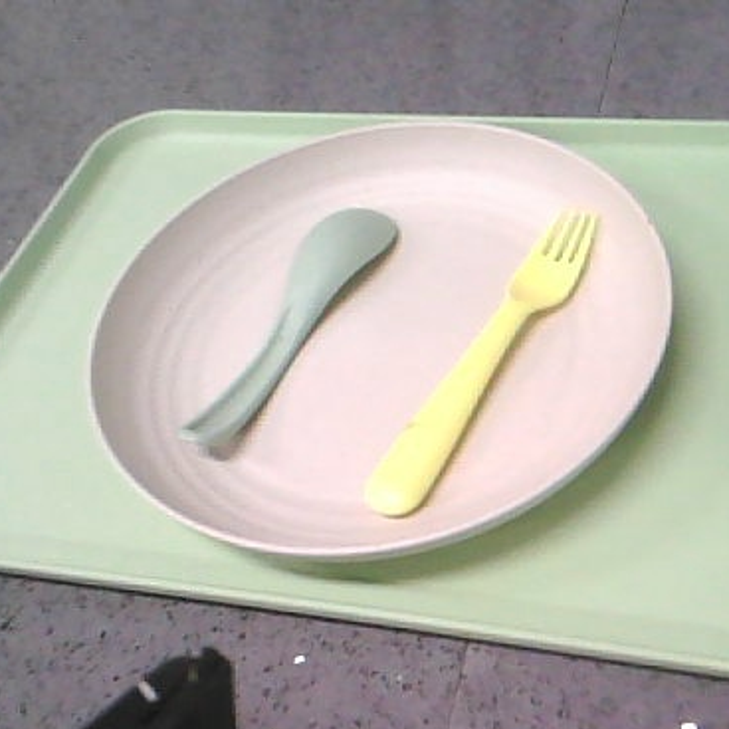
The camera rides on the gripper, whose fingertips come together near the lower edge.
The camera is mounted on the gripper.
the teal spoon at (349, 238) height off gripper centerline, wrist view: Up: 10 millimetres.
the plate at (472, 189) height off gripper centerline, wrist view: Up: 27 millimetres.
end effector lateral offset to the teal spoon: Left: 60 millimetres.
